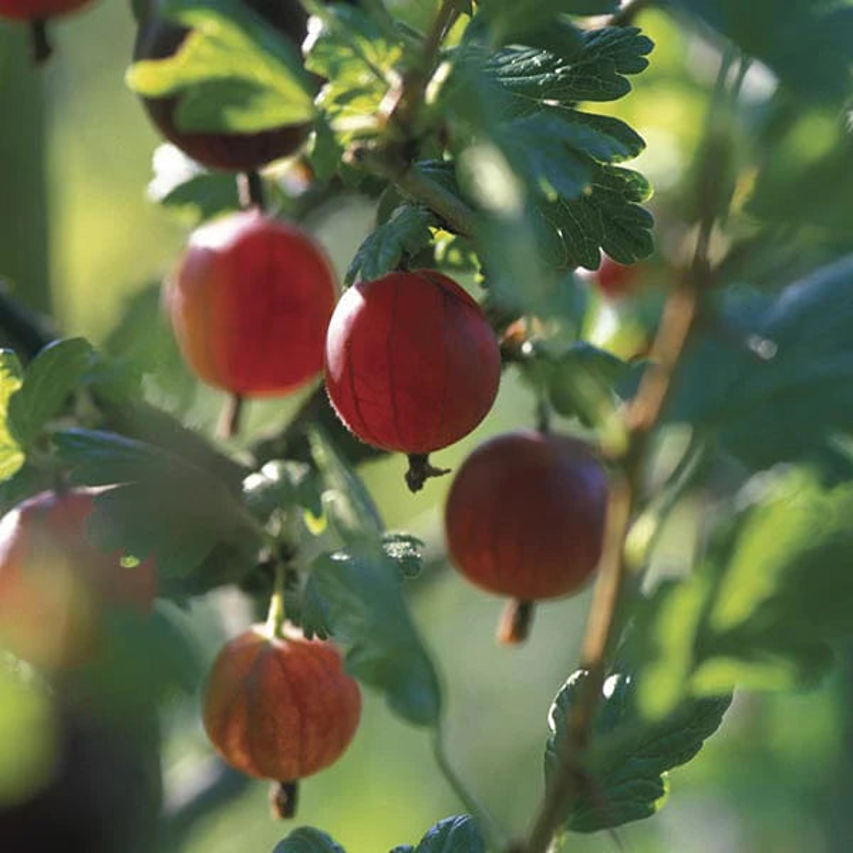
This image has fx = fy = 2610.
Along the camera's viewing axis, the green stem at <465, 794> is 9 inches out.
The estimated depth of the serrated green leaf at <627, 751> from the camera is 10 inches.
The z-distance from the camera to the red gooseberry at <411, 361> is 10 inches.
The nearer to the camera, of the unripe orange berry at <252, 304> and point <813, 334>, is point <813, 334>.
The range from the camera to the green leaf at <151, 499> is 11 inches.
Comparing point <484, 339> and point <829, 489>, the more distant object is point <484, 339>.
